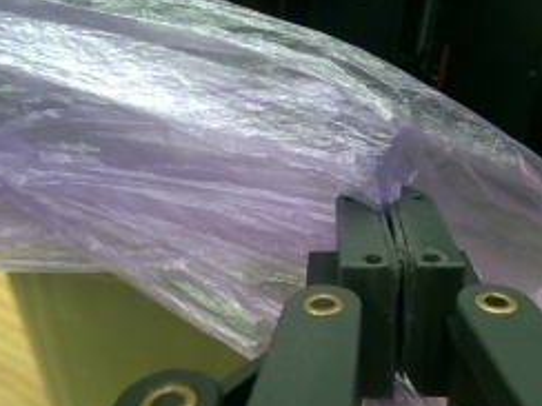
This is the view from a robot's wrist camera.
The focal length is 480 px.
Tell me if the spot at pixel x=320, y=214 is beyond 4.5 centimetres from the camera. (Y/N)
Y.
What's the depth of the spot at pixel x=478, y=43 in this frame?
Around 175.7 centimetres.
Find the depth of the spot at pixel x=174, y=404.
Around 5.9 centimetres.
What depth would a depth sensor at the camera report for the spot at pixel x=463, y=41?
Around 185.4 centimetres.
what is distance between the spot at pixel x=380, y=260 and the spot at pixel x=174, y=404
Around 3.8 centimetres.
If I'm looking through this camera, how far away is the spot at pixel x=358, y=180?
Around 10.2 centimetres.
